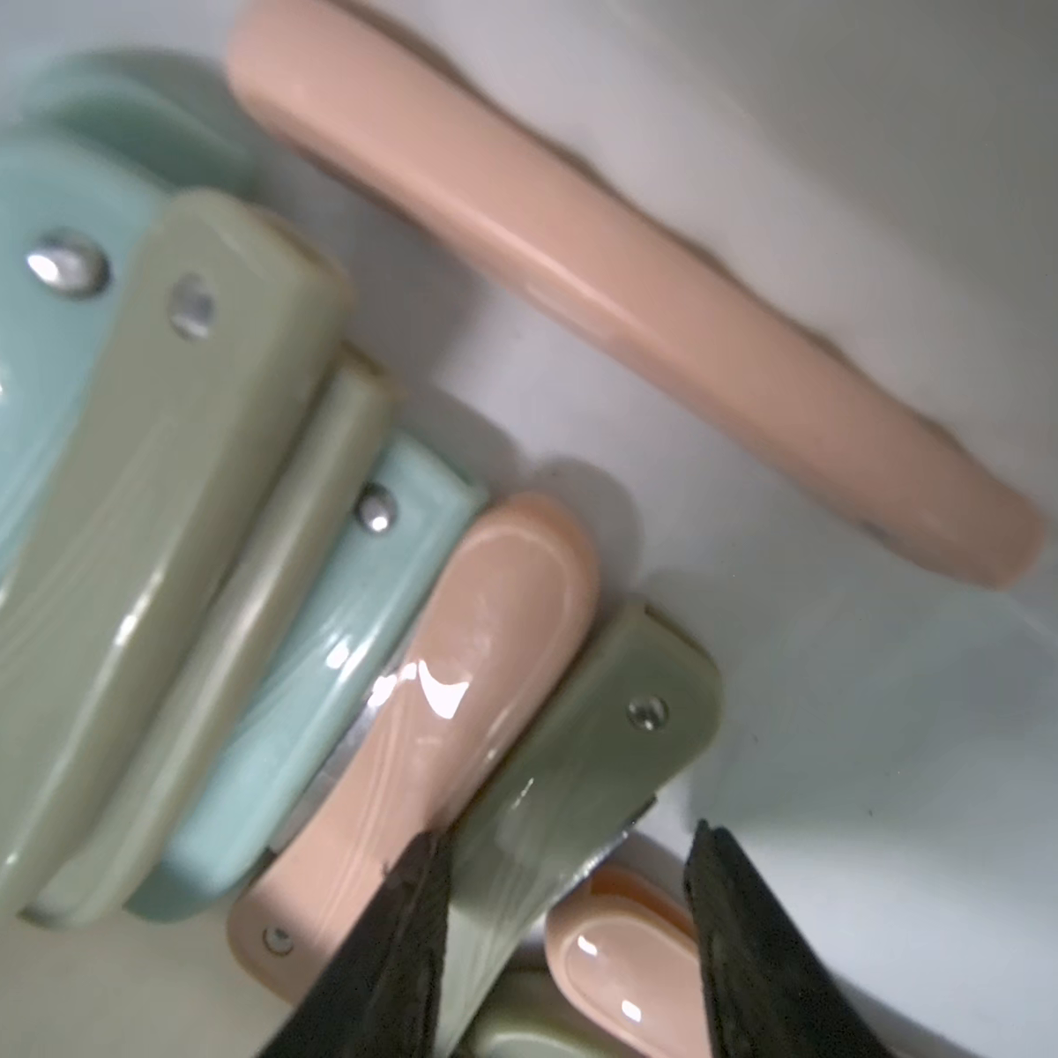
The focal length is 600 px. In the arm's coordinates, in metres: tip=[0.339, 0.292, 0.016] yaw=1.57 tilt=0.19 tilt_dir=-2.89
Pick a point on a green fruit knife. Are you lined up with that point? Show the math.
Green fruit knife: at (578, 733)
Going straight down, the gripper lands at: (562, 845)
Gap right in the picture ≈ 0.002 m
Gap up in the picture ≈ 0.020 m
Picture right, in the arm's axes = (cos(yaw), sin(yaw)) = (cos(1.57), sin(1.57)) = (0.001, 1.000)
Picture up, in the arm's axes = (-sin(yaw), cos(yaw)) = (-1.000, 0.001)
Move = gap right * picture right + gap up * picture up = 0.002 * (0.001, 1.000) + 0.020 * (-1.000, 0.001) = (-0.020, 0.002) m
Target = tip + move = (0.339, 0.292) + (-0.020, 0.002) = (0.319, 0.294) m
Length of the move = sqrt((-0.020)^2 + 0.002^2) = 0.02010 m
Lined up (within 0.02 m)? 0.02010 >= 0.02, so no
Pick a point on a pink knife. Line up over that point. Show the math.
Pink knife: at (486, 622)
Going straight down, the gripper lands at: (562, 845)
Gap right in the picture ≈ -0.012 m
Gap up in the picture ≈ 0.038 m
Picture right, in the arm's axes = (cos(yaw), sin(yaw)) = (cos(1.57), sin(1.57)) = (0.001, 1.000)
Picture up, in the arm's axes = (-sin(yaw), cos(yaw)) = (-1.000, 0.001)
Move = gap right * picture right + gap up * picture up = -0.012 * (0.001, 1.000) + 0.038 * (-1.000, 0.001) = (-0.038, -0.012) m
Target = tip + move = (0.339, 0.292) + (-0.038, -0.012) = (0.301, 0.280) m
Length of the move = sqrt((-0.038)^2 + (-0.012)^2) = 0.040 m
Lined up before the move (within 0.02 m)? 0.040 >= 0.02, so no
